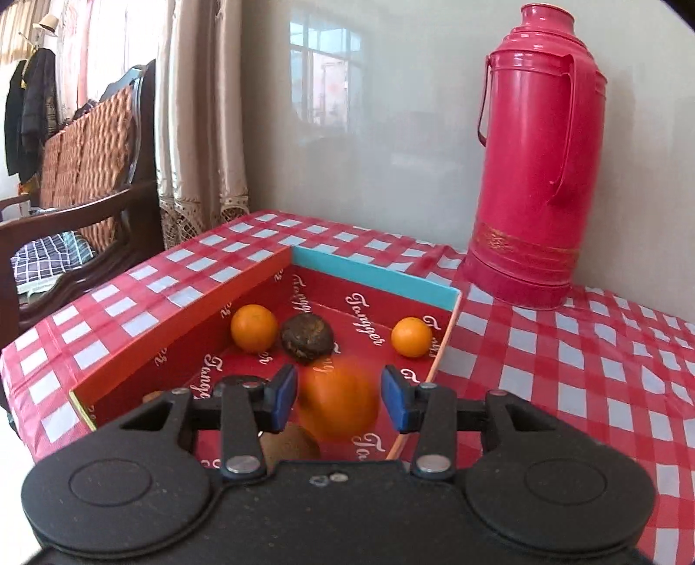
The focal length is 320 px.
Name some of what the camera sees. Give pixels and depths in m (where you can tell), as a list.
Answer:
- brown fruit (291, 443): 0.138 m
- dark wrinkled fruit (306, 338): 0.242 m
- checkered tablecloth (565, 369): 0.240 m
- red thermos (537, 174): 0.265 m
- blurred orange (339, 402)
- small orange (254, 328): 0.241 m

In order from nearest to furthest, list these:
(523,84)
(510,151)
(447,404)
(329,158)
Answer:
(447,404) → (523,84) → (510,151) → (329,158)

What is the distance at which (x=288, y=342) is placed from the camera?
0.242m

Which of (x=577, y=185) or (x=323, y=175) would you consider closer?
(x=577, y=185)

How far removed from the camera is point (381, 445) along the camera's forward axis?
0.618 feet

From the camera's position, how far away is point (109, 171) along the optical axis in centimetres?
63.6

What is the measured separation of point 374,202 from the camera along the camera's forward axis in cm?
53.4

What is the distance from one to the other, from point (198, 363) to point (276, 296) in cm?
10.2

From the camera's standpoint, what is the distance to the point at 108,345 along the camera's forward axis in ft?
0.824

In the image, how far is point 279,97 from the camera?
533mm

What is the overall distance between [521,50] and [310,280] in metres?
0.327

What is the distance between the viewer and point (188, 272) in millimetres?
381

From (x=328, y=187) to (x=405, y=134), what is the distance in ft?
0.577

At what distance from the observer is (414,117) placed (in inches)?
17.21

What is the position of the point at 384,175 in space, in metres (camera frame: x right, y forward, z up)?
(0.073, 0.506, 0.197)

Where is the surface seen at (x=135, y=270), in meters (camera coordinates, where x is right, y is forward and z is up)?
(-0.284, 0.385, 0.035)

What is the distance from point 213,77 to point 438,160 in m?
0.452

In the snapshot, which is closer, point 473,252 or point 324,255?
point 324,255
